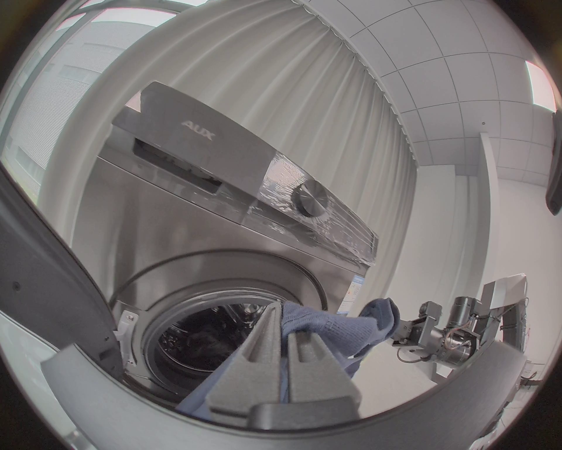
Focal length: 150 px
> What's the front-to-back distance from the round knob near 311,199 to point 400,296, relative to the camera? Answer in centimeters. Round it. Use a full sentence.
Along the viewing axis, point 400,296 lies beyond the round knob near 311,199 by 149 cm.
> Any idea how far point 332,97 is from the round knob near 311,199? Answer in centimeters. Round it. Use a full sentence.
Measured point to point, point 332,97 and the round knob near 311,199 are 119 cm apart.
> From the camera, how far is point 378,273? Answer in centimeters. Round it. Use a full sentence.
The camera's distance to point 378,273 comes out to 158 cm.
